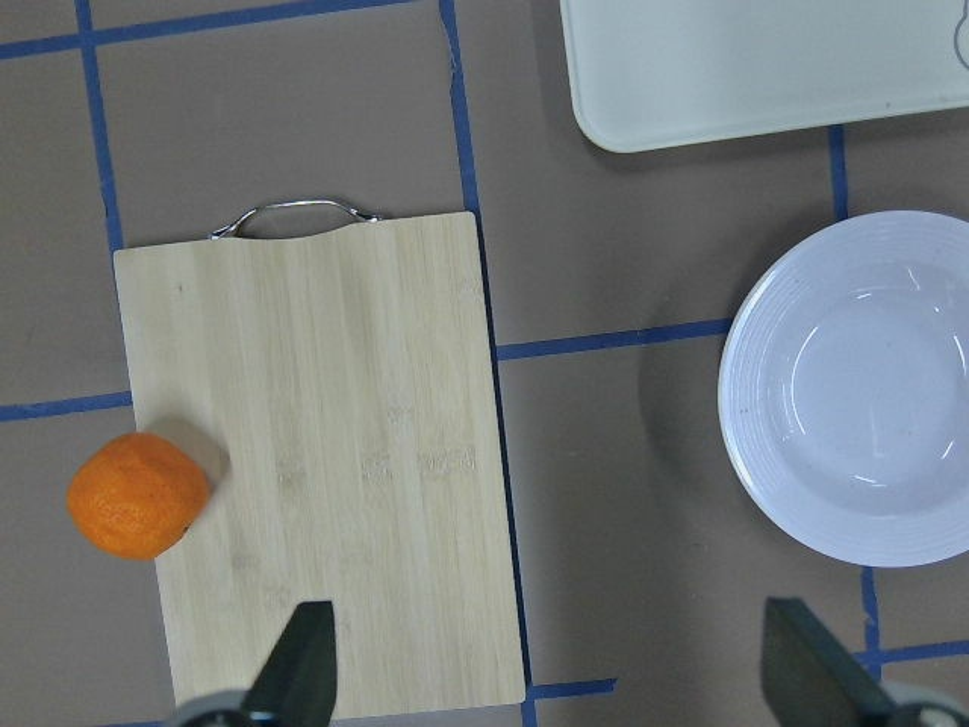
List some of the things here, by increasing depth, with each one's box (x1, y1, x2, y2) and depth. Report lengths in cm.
- orange fruit: [67, 433, 209, 560]; 41.7 cm
- white plastic tray: [560, 0, 969, 151]; 45.3 cm
- white plate: [719, 212, 969, 566]; 46.0 cm
- wooden cutting board: [115, 212, 524, 718]; 47.4 cm

